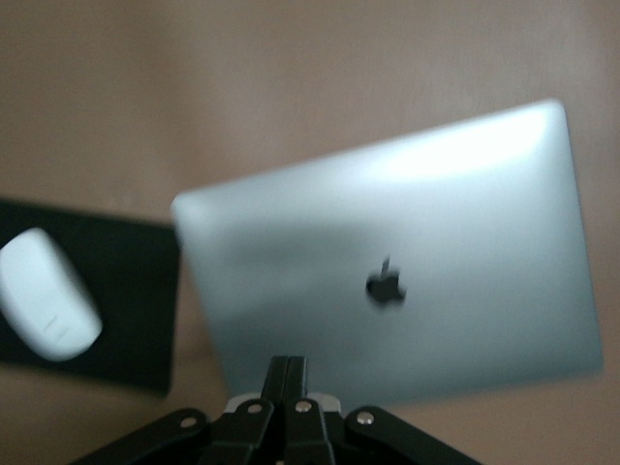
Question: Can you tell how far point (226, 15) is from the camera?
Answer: 28.3 centimetres

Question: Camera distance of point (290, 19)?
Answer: 27.8 centimetres

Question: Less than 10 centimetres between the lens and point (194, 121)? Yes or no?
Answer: No

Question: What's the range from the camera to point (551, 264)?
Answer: 28.0 centimetres

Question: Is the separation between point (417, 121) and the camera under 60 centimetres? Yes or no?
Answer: Yes

